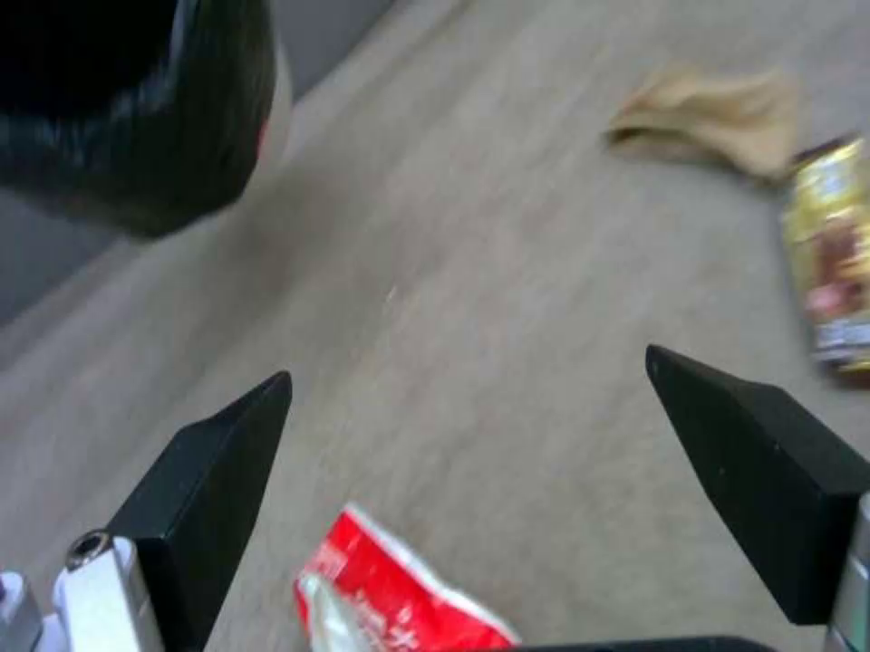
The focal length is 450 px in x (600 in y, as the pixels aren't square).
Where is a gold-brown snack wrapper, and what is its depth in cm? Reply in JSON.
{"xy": [826, 218], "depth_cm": 39.5}
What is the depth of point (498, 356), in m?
0.418
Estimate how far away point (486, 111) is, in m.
0.630
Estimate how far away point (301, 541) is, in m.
0.373
